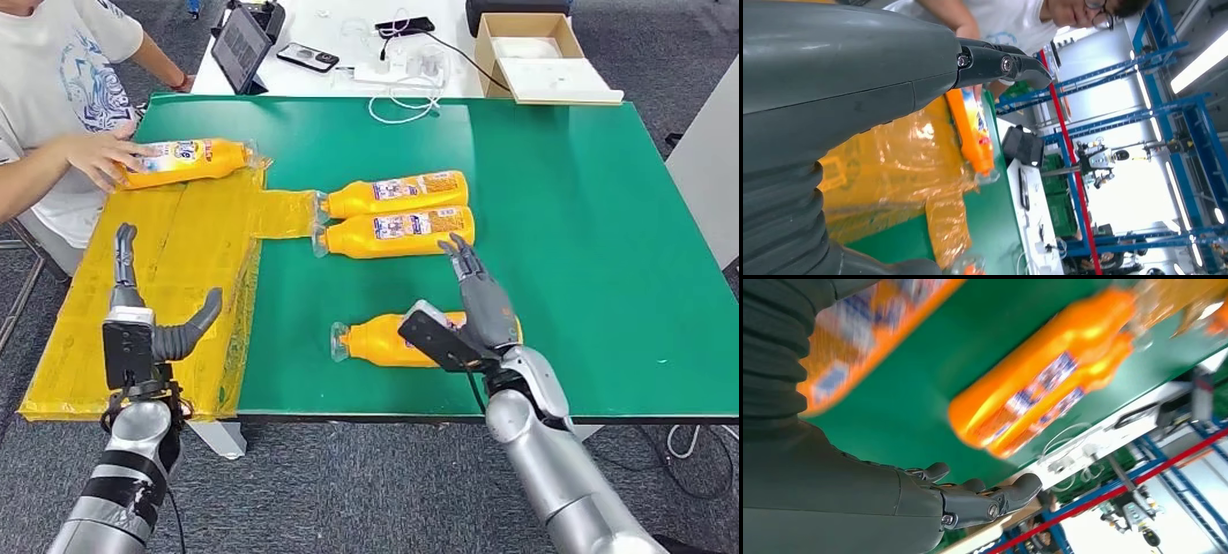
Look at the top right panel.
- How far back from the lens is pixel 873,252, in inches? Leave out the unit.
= 12.4
